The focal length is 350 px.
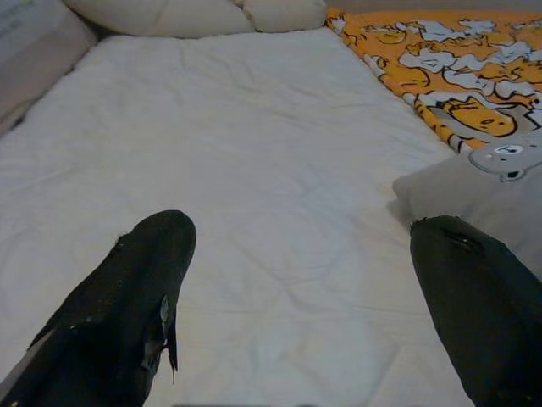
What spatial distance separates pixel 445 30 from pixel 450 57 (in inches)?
9.36

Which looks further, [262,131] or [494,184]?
[262,131]

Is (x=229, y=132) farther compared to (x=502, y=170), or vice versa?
(x=229, y=132)

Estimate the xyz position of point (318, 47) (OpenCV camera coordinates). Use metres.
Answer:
(0.114, -0.416, 0.913)

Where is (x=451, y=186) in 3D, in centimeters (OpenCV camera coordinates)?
(16.9, -1.7, 32.9)

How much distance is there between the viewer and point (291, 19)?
1.006 m

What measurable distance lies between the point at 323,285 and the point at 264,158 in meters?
0.237

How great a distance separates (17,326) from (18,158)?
305mm

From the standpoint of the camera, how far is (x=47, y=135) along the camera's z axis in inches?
21.65

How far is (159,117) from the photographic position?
607mm

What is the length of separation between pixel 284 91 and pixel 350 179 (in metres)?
0.305

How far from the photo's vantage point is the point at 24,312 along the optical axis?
307 millimetres

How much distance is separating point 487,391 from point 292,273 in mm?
284

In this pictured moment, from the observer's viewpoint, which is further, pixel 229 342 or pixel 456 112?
pixel 456 112

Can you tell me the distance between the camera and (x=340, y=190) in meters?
0.456

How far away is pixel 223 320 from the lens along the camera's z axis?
30.9 cm

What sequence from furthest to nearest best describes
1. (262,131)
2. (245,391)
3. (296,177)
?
1. (262,131)
2. (296,177)
3. (245,391)

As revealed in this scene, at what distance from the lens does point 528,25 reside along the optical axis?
1.040 metres

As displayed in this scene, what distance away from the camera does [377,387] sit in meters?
0.269

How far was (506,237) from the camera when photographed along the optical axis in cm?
26.1

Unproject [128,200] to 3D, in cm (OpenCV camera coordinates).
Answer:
(-18.4, -0.5, 43.3)

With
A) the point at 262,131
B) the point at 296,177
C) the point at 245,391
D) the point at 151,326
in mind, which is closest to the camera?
the point at 151,326

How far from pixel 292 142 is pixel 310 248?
0.226 m
